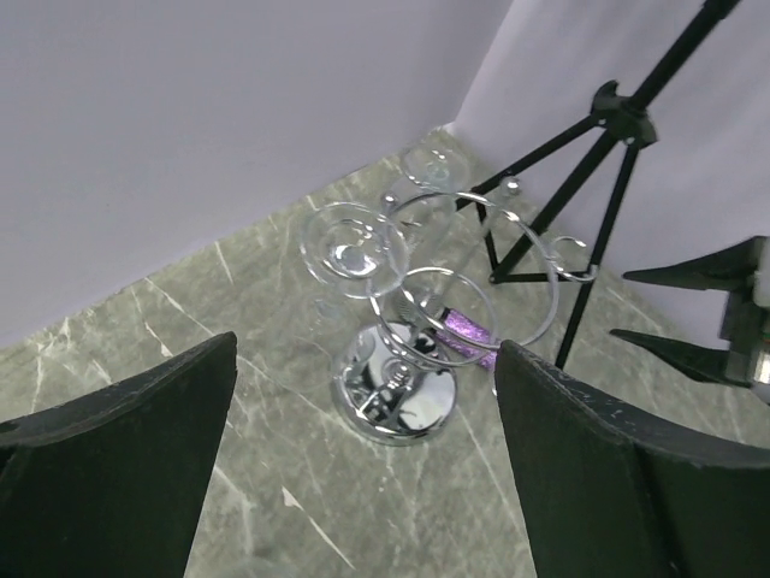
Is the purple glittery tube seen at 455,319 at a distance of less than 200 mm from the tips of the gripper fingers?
nope

